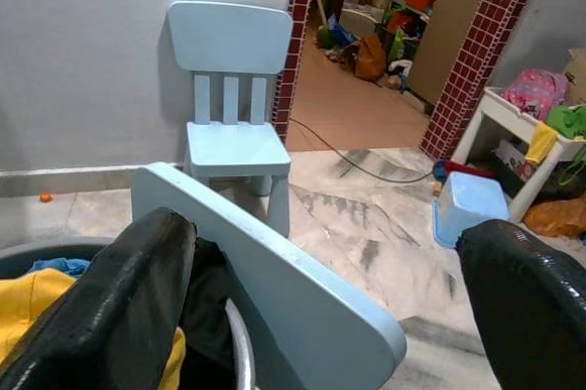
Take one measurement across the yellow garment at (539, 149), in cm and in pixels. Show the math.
Actual span ≈ 13.4 cm
Edges: (535, 162), (548, 126)
Apparent span = √((548 - 535)² + (162 - 126)²) = 38 px
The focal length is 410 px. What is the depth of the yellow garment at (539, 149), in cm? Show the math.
Depth = focal length · actual span / apparent span = 410 · 13.4 / 38 = 144.6 cm
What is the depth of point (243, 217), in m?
0.436
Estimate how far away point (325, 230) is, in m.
1.427
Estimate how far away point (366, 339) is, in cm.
36.7
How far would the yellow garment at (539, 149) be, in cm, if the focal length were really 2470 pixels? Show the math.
Depth = focal length · actual span / apparent span = 2470 · 13.4 / 38 = 871.0 cm
